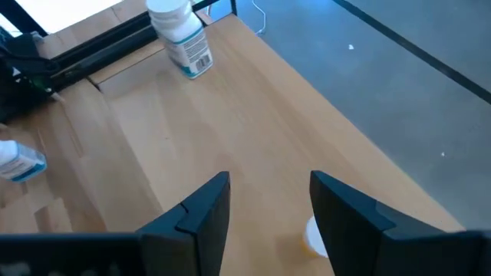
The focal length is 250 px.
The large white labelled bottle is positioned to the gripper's left.
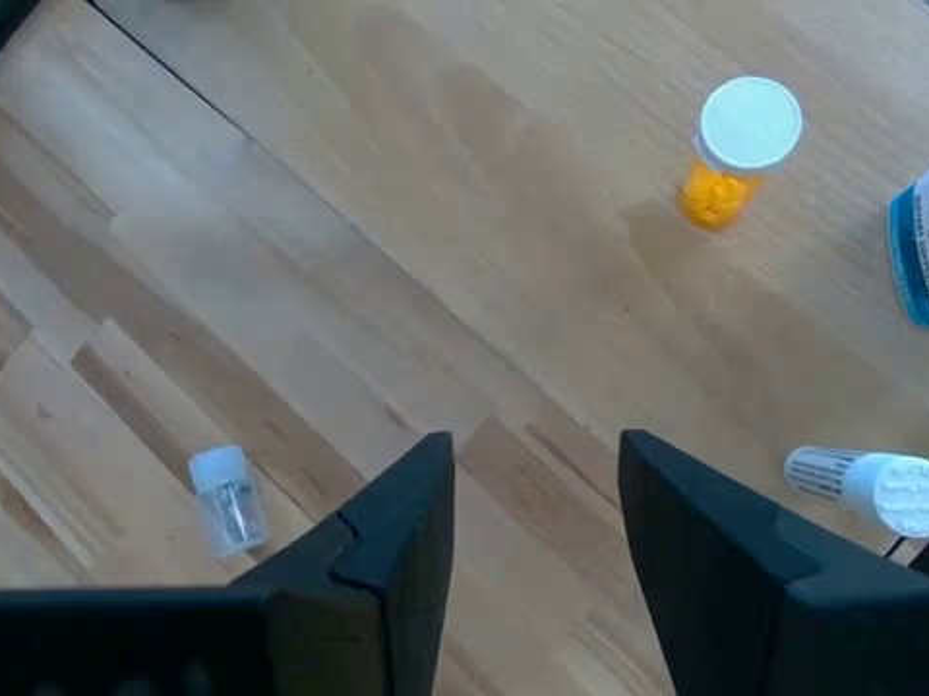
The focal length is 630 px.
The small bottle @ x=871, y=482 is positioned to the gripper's right.
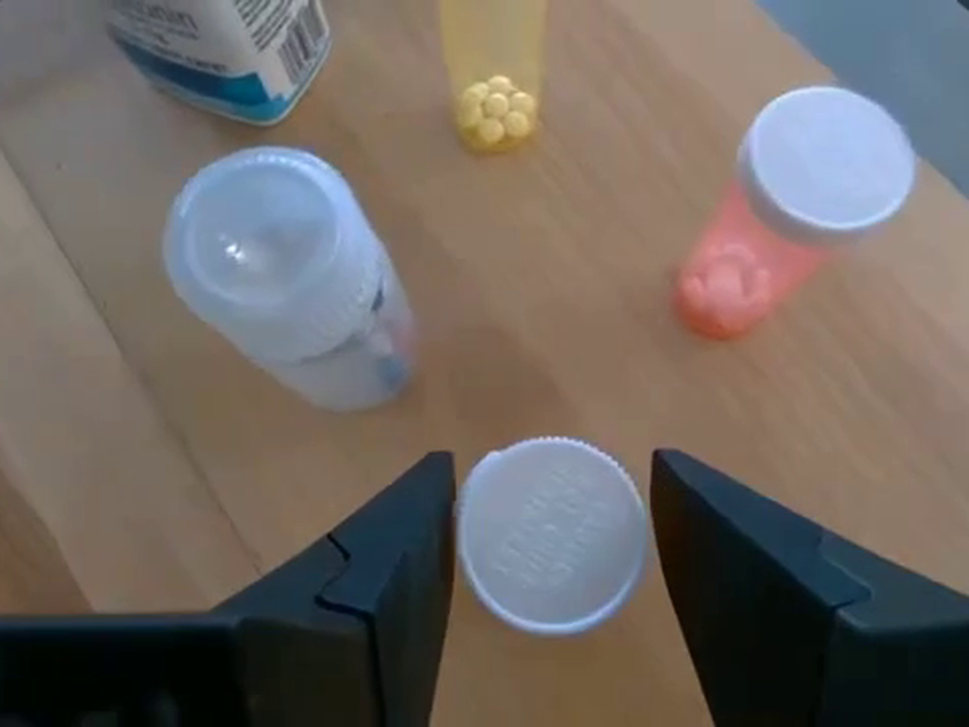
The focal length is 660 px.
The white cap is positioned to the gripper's right.
